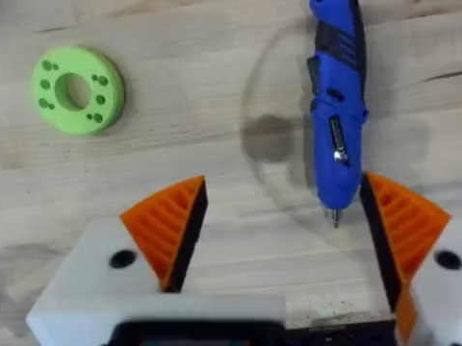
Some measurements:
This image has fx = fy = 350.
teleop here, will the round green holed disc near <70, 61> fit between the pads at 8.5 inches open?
Yes

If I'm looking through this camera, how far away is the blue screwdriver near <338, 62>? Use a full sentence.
The blue screwdriver near <338, 62> is at a depth of 31.8 centimeters.

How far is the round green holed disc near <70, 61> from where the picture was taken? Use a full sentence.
The depth of the round green holed disc near <70, 61> is 34.6 centimeters.

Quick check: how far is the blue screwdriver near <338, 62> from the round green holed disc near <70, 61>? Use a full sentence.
The estimated distance from the round green holed disc near <70, 61> to the blue screwdriver near <338, 62> is 26.0 centimeters.

